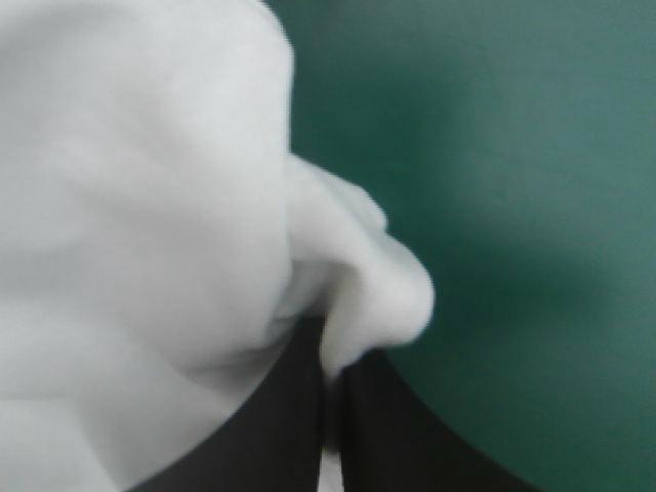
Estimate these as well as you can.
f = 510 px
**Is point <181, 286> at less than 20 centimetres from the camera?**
Yes.

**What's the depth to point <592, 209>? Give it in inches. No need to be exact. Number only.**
4

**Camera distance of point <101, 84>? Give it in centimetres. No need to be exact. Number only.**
10

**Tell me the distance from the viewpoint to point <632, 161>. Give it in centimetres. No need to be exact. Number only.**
10

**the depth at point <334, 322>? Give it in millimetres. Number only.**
105

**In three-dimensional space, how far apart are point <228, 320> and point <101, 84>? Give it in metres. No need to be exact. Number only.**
0.05

